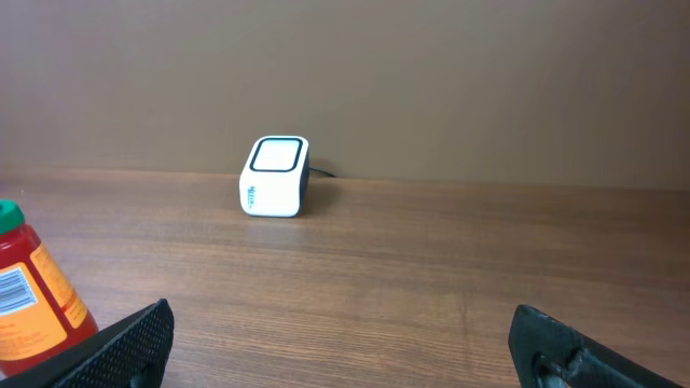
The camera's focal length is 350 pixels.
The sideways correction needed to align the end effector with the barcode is 21.9cm left.
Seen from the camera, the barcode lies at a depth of 23.8cm.
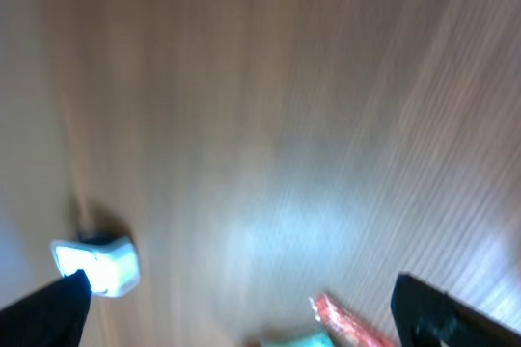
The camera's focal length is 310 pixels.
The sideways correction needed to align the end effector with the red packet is 13.1cm right.
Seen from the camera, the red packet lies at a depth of 42.1cm.
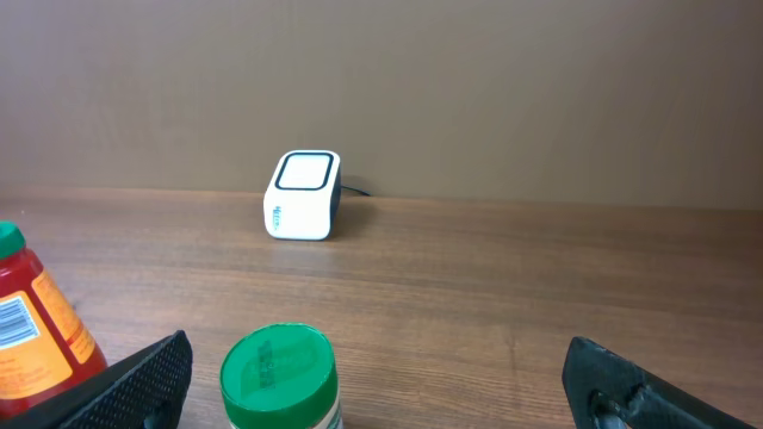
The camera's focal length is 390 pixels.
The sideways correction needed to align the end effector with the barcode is 21.9cm left.
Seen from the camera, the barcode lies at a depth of 23.4cm.
